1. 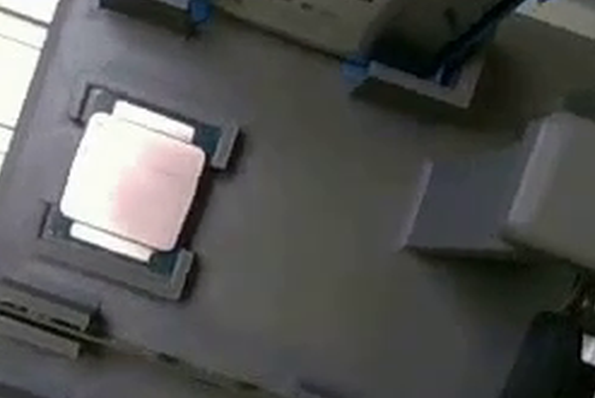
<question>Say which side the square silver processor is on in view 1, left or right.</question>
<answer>left</answer>
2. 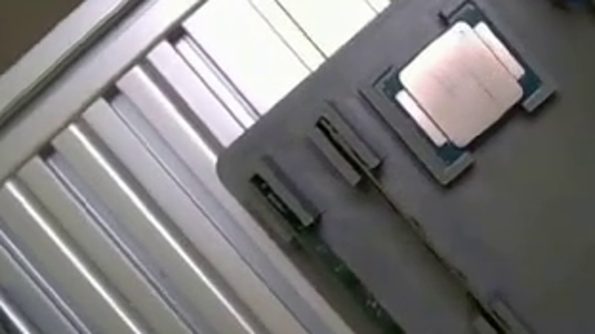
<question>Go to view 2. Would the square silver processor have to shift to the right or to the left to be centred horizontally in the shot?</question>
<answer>left</answer>
